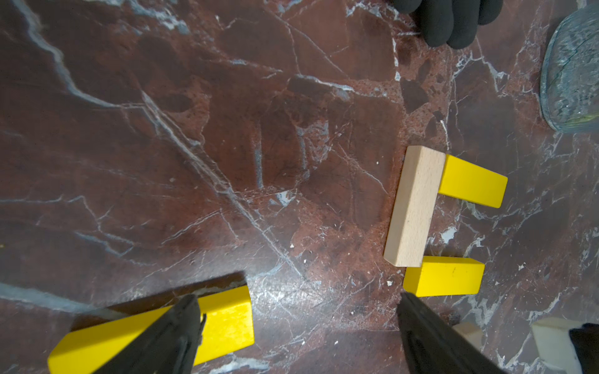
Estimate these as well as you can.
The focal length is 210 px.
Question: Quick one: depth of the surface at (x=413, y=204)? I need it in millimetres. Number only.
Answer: 161

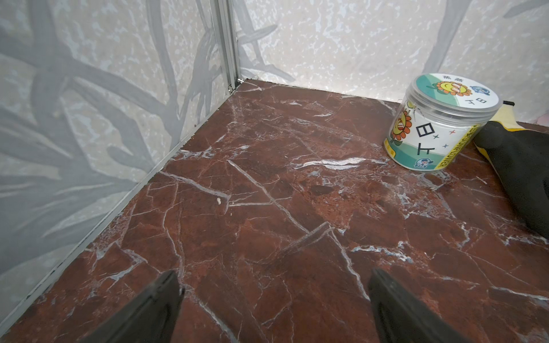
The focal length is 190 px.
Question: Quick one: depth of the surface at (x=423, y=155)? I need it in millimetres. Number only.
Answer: 233

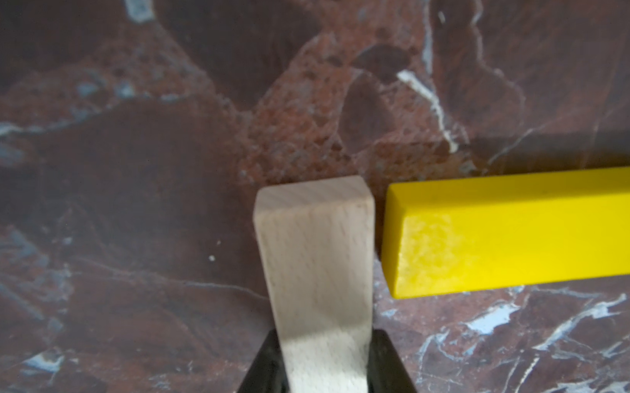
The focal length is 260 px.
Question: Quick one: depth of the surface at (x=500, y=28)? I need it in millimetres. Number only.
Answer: 59

